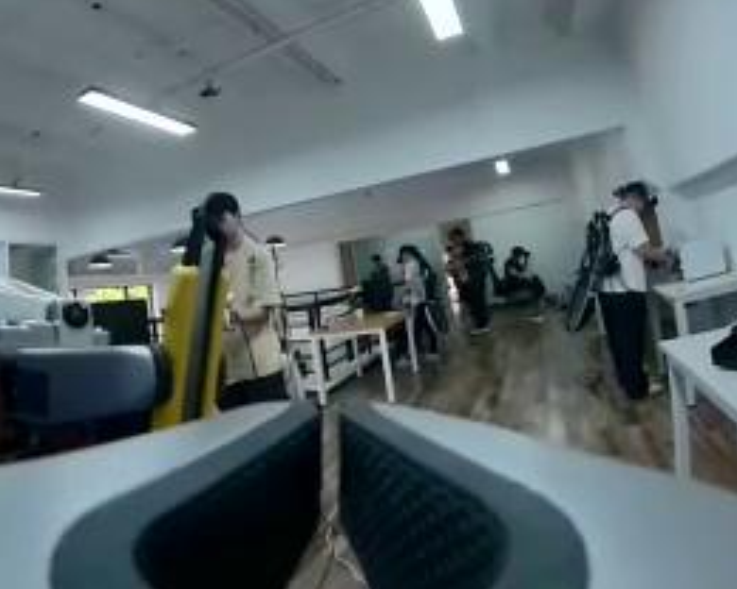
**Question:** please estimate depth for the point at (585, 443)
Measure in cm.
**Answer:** Around 250.0 cm.

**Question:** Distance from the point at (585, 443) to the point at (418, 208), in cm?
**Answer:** The distance is about 389.2 cm.

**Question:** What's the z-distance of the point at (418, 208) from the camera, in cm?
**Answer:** Maybe 573.0 cm.

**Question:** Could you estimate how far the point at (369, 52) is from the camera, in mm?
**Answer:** 3779 mm.

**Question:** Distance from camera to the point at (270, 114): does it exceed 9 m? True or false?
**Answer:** False

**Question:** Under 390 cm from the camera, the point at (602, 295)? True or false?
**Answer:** True

